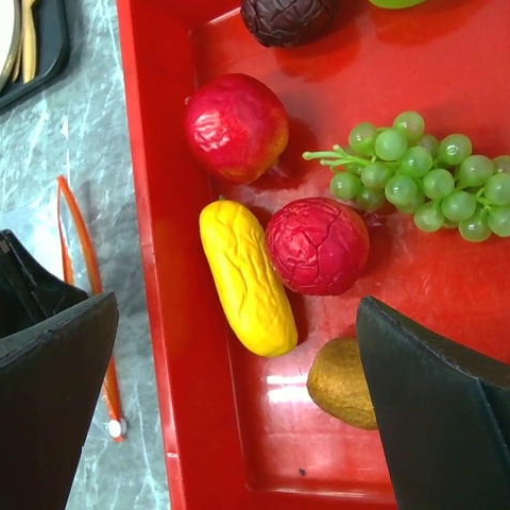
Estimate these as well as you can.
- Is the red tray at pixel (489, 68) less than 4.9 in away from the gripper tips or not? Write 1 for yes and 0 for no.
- 0
